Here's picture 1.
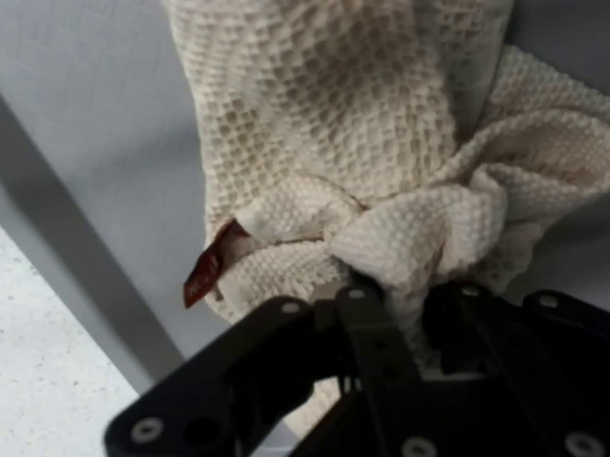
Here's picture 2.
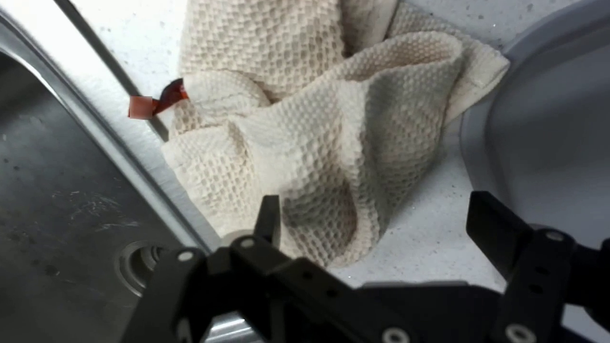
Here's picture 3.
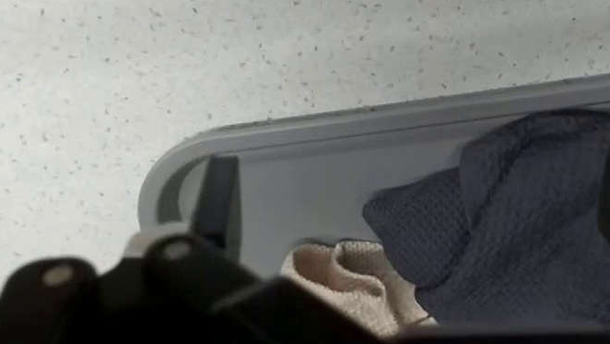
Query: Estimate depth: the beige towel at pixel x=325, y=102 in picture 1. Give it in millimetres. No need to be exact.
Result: 131mm
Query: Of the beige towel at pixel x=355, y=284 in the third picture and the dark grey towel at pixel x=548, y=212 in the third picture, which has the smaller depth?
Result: the dark grey towel
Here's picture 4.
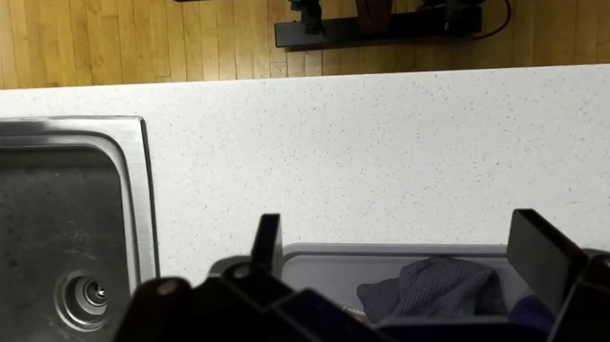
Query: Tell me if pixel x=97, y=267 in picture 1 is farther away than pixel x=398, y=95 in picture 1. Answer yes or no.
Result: yes
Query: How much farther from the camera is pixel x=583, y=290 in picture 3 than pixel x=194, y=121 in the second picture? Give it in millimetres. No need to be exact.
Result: 153mm
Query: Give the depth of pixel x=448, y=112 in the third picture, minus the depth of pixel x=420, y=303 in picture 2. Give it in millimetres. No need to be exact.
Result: 266mm
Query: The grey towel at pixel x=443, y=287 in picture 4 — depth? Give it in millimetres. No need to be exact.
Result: 487mm
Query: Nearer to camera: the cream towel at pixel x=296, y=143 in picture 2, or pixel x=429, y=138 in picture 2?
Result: the cream towel at pixel x=296, y=143 in picture 2
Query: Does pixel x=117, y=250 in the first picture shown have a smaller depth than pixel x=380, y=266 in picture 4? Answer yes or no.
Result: yes
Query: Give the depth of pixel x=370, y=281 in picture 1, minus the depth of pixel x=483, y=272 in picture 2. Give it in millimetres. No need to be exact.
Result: -113mm
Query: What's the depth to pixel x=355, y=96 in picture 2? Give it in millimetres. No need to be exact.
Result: 143mm
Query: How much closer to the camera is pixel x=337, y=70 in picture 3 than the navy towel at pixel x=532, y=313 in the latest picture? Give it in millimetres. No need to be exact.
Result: 154mm
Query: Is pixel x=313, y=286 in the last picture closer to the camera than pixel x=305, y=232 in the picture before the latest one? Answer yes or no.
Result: no
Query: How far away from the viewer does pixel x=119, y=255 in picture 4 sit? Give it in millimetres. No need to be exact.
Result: 756mm
